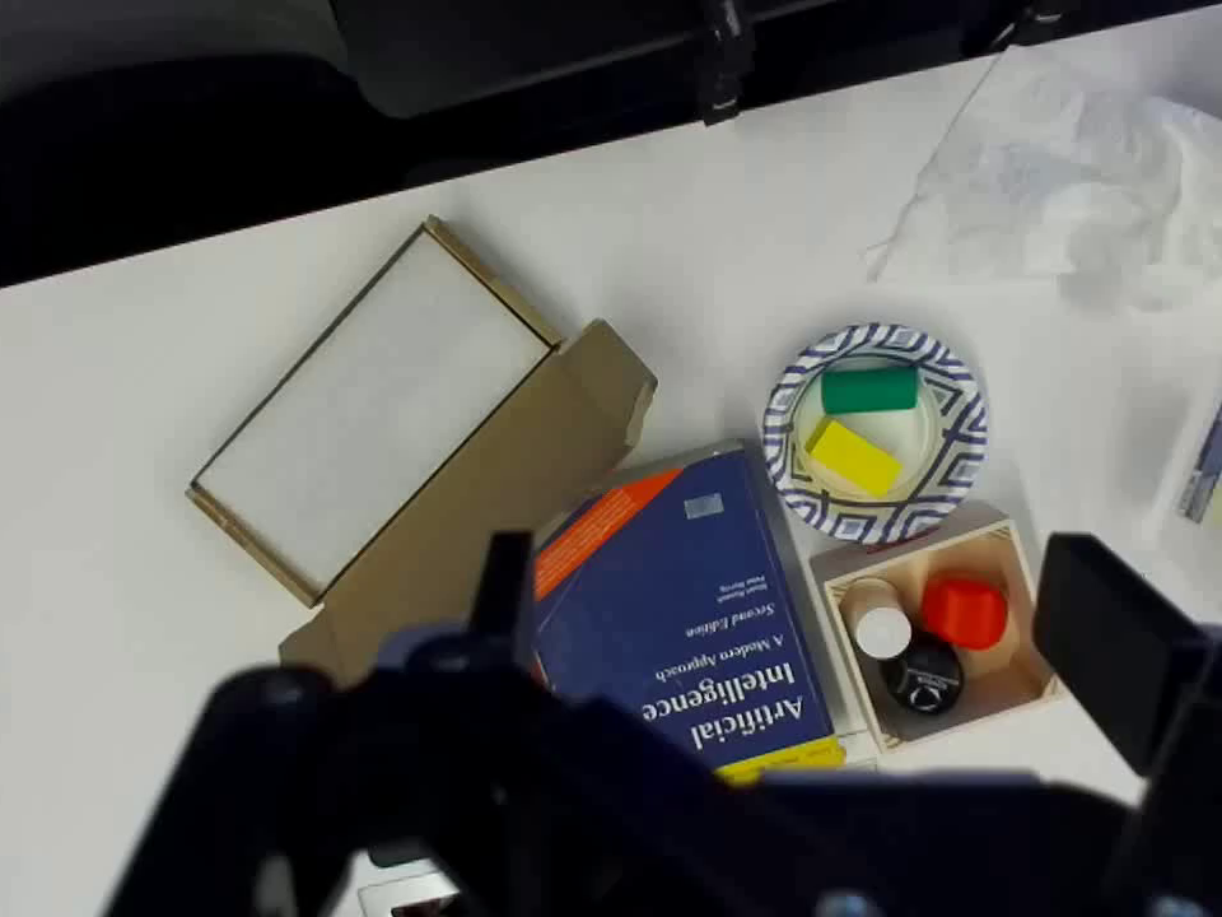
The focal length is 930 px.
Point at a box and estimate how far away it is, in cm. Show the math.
Position in the image: (973, 545)
Edges: (909, 541), (974, 723)
Apparent size = sqrt((974 - 909)^2 + (723 - 541)^2) = 193 px
Physical size: about 14.4 cm
Distance = focal length * physical size / apparent size = 930 * 14.4 / 193 = 69.4 cm
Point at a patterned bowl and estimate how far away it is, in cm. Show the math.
Position in the image: (933, 434)
Edges: (796, 512), (953, 354)
Apparent size = sqrt((953 - 796)^2 + (512 - 354)^2) = 223 px
Physical size: about 15.5 cm
Distance = focal length * physical size / apparent size = 930 * 15.5 / 223 = 64.6 cm
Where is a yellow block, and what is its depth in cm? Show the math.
Position in the image: (836, 447)
Edges: (815, 433), (893, 483)
Apparent size = sqrt((893 - 815)^2 + (483 - 433)^2) = 93 px
Physical size: about 6.8 cm
Distance = focal length * physical size / apparent size = 930 * 6.8 / 93 = 68.0 cm
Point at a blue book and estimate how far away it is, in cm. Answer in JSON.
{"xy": [667, 628], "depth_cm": 66.9}
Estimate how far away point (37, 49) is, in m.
0.789
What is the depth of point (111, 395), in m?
0.685
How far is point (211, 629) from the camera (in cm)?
71.4
